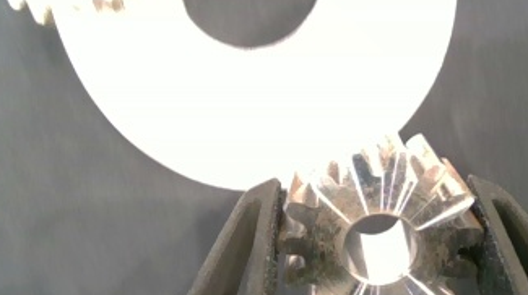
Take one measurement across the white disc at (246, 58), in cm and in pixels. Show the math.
Physical size ≈ 13.2 cm
Opposite edges: (70, 58), (442, 58)
Size in the image = 442 - 70 = 372 px
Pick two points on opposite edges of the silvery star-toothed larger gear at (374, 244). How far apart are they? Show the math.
Physical size ≈ 4.3 cm
Opposite edges: (287, 282), (471, 203)
Size in the image = sqrt((471 - 287)^2 + (282 - 203)^2) = 200 px
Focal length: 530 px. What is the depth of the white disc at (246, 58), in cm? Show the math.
Depth = focal length * physical size / size in the image = 530 * 13.2 / 372 = 18.8 cm
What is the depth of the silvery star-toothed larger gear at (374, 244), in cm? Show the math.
Depth = focal length * physical size / size in the image = 530 * 4.3 / 200 = 11.4 cm
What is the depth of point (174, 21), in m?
0.183
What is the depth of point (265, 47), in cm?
18.8
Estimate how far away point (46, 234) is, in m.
0.210
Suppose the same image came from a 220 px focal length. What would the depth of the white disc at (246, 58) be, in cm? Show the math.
Depth = focal length * physical size / size in the image = 220 * 13.2 / 372 = 7.8 cm
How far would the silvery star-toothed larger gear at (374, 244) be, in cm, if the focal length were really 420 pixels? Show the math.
Depth = focal length * physical size / size in the image = 420 * 4.3 / 200 = 9.0 cm
